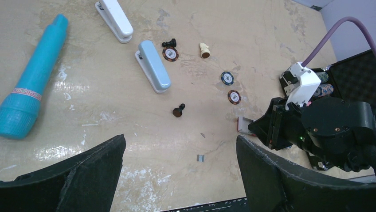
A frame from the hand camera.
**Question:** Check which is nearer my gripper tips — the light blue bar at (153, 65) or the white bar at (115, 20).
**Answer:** light blue bar

